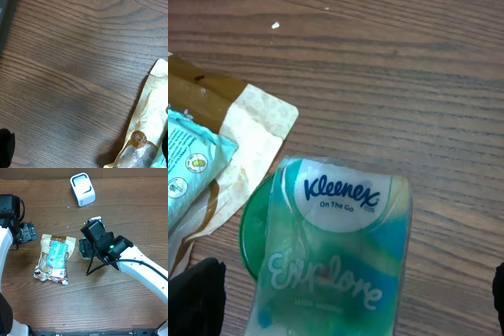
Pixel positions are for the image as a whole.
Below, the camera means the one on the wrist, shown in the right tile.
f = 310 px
does the gripper need to shift right to line up with the green Kleenex tissue pack at pixel (x=327, y=244)
No.
Would the gripper still be short of the green Kleenex tissue pack at pixel (x=327, y=244) after advancing 3cm in the direction it points?
No.
